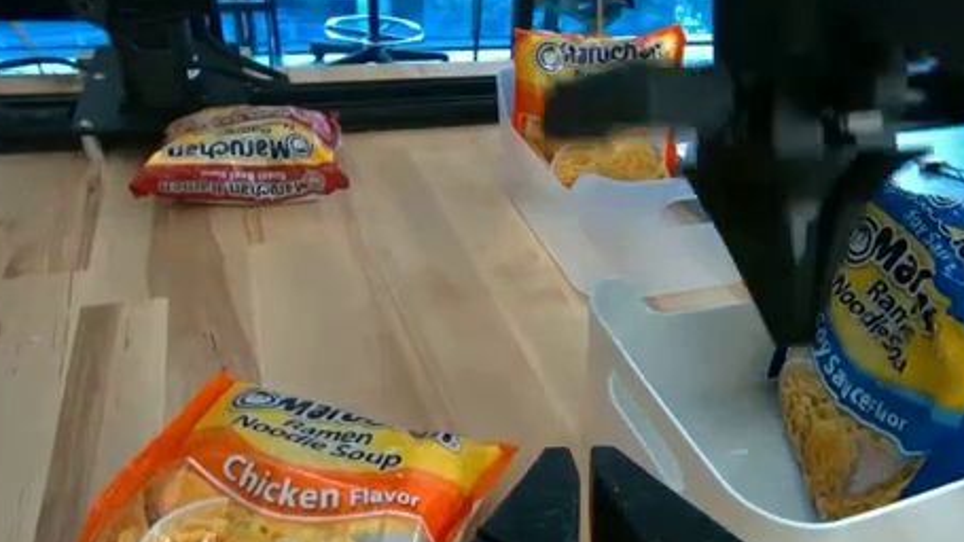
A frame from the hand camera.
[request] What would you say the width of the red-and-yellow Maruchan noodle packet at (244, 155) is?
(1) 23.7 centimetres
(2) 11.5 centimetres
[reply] 2
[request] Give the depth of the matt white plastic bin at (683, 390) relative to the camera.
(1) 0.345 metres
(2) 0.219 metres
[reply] 1
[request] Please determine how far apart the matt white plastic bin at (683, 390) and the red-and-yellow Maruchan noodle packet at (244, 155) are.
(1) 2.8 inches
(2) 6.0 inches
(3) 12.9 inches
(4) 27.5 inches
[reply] 3
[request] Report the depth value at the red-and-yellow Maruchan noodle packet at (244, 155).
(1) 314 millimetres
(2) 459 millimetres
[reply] 2
